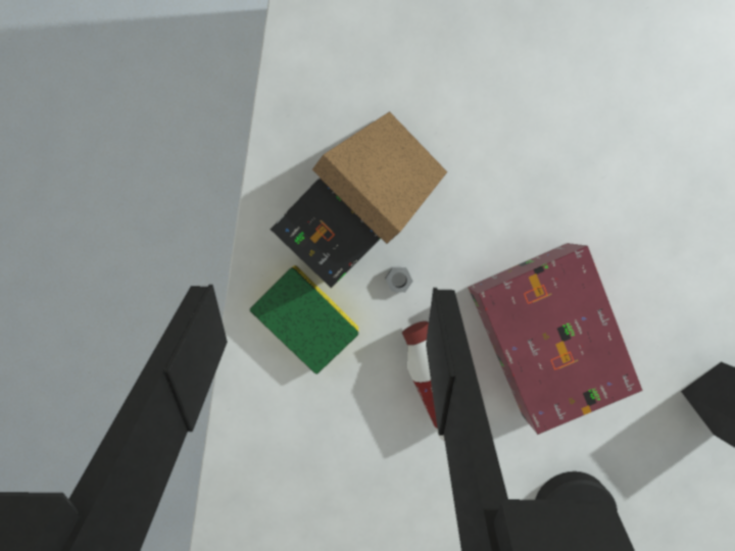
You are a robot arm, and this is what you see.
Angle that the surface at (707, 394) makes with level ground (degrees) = 90
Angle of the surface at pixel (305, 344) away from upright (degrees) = 90
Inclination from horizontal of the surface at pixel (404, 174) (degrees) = 53
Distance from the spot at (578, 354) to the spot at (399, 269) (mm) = 200
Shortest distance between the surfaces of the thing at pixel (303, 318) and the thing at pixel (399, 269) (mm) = 54
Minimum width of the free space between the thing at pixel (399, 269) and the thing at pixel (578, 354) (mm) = 62
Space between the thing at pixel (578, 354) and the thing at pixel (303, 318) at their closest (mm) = 127
